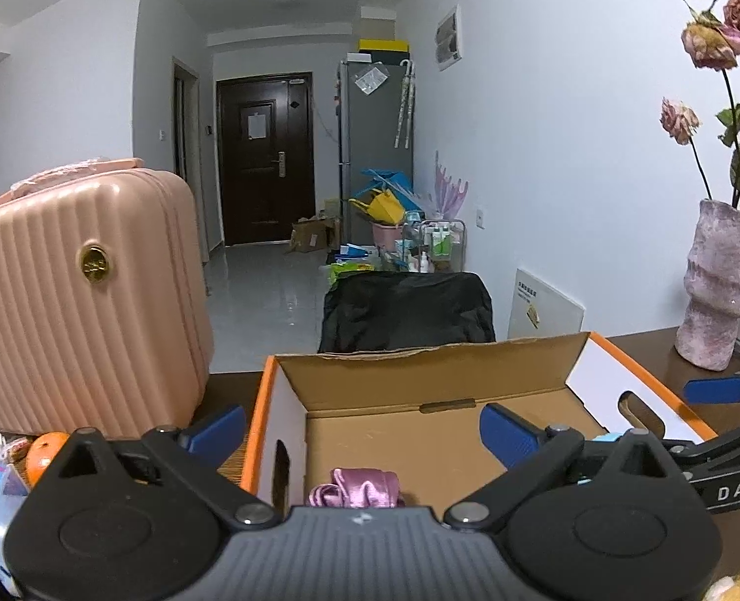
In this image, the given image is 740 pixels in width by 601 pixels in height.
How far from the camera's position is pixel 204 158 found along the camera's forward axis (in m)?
3.543

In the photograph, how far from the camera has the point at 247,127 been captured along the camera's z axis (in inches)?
154.29

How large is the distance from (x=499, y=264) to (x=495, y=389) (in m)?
1.280

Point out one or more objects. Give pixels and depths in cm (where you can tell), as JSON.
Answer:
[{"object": "orange", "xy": [46, 454]}, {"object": "pink ribbed suitcase", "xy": [80, 302], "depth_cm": 20.9}, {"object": "mauve vase", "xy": [718, 287]}]

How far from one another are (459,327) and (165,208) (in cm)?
93.9

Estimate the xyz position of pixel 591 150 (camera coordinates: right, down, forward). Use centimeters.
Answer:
(64.4, -44.3, 86.9)

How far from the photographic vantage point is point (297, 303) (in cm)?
268.8

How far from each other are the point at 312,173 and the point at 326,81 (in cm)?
117.8

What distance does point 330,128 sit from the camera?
411.1cm

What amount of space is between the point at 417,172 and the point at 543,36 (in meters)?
1.702

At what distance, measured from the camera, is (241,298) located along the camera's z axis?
2.765m

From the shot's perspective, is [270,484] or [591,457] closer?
[591,457]

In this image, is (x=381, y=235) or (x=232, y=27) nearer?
(x=381, y=235)

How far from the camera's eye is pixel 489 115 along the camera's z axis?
1.443 meters

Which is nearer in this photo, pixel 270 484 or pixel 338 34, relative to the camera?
pixel 270 484

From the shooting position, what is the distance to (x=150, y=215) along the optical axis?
0.222 meters

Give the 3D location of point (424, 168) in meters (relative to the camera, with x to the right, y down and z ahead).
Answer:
(0.384, -0.921, 2.444)

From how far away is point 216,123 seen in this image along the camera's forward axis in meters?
3.810
